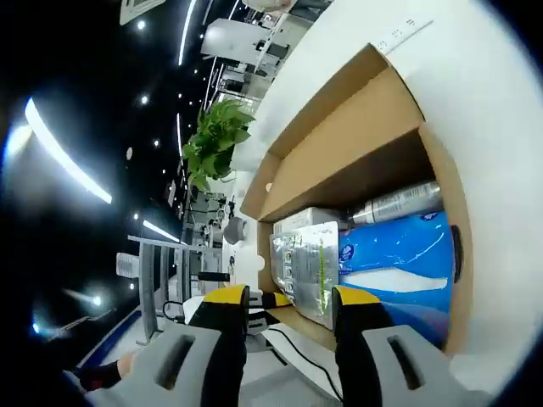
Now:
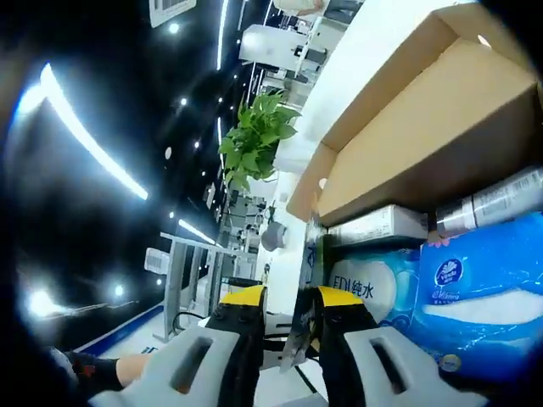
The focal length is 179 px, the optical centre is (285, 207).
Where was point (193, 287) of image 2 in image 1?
[165, 288]
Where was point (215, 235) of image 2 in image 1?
[178, 233]
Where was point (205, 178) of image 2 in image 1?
[166, 176]
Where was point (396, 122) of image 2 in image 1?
[320, 143]
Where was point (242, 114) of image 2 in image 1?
[201, 121]
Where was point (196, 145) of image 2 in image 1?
[156, 143]
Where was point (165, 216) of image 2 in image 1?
[130, 218]
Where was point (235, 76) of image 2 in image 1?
[195, 71]
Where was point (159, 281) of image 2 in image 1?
[132, 286]
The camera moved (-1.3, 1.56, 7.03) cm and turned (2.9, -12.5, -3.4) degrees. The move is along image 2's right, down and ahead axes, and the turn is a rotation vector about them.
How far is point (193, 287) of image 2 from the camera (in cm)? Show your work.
Match in image 1: (165, 288)
Lens distortion: too large to triangulate
Depth by eye ≈ 271.2 cm
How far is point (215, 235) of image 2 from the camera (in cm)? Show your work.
Match in image 1: (178, 233)
Lens distortion: too large to triangulate
Depth by eye ≈ 533.9 cm
